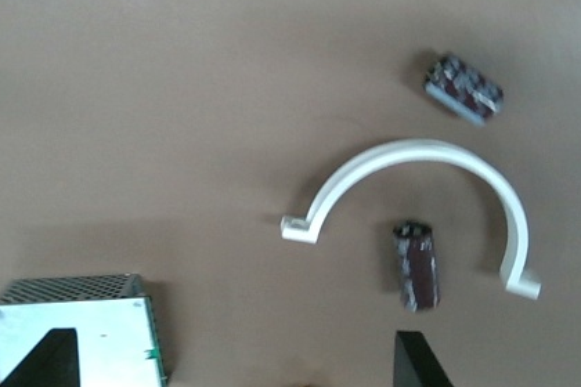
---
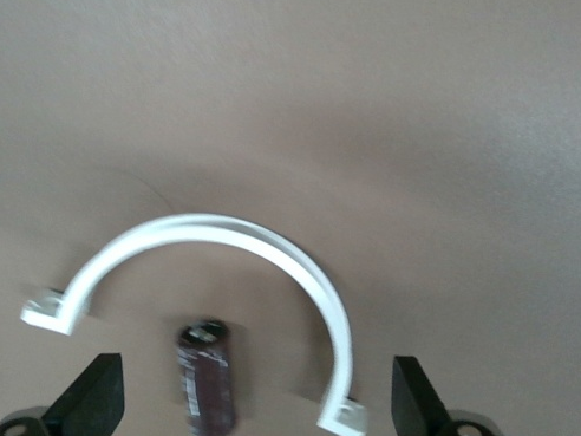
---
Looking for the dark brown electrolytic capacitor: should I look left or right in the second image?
Left.

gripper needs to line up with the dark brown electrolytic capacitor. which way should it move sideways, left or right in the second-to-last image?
Right.

